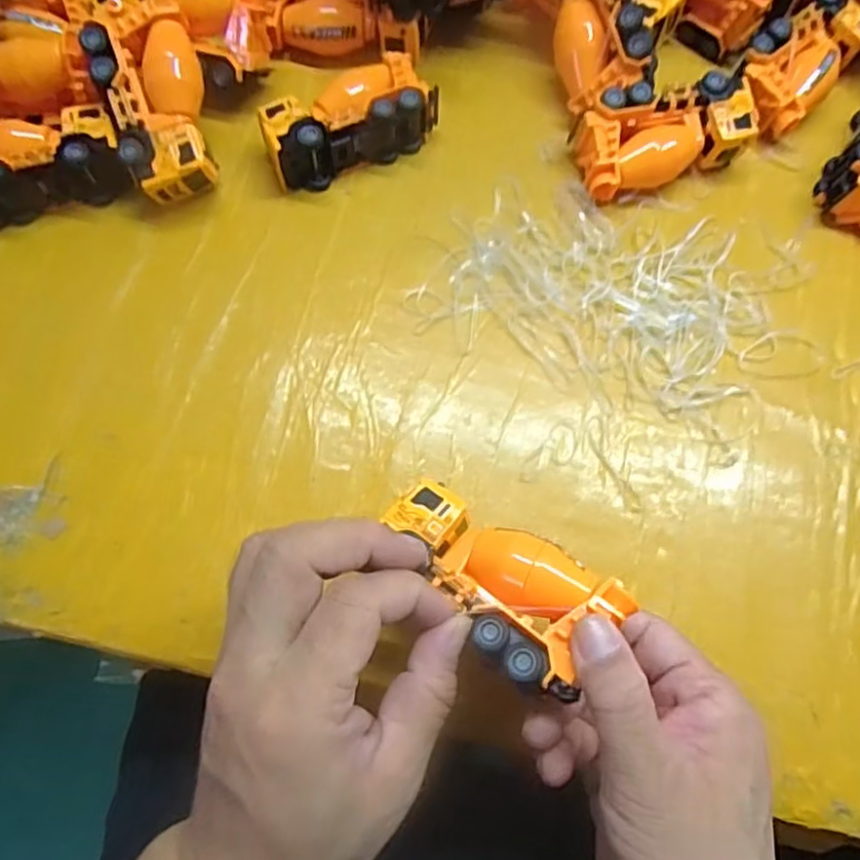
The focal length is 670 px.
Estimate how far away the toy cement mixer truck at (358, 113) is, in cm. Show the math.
Edges: (270, 159), (438, 88)
Physical span ≈ 11.0 cm
Apparent span = sqrt((438 - 270)^2 + (159 - 88)^2) = 182 px
Depth = focal length * physical span / apparent span = 670 * 11.0 / 182 = 40.5 cm
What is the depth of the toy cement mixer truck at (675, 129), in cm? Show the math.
Edges: (571, 153), (754, 103)
Physical span ≈ 11.5 cm
Apparent span = sqrt((754 - 571)^2 + (153 - 103)^2) = 190 px
Depth = focal length * physical span / apparent span = 670 * 11.5 / 190 = 40.6 cm
